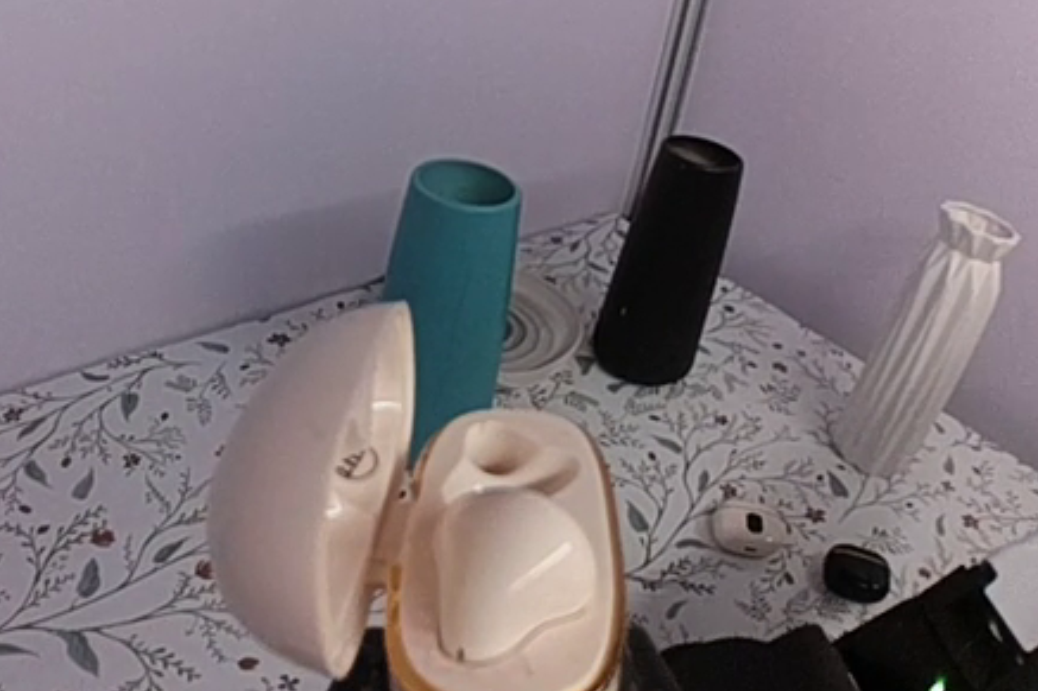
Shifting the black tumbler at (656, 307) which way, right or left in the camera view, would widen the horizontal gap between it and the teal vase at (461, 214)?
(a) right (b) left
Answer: (a)
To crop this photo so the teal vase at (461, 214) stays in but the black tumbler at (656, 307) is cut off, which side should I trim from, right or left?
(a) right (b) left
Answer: (a)
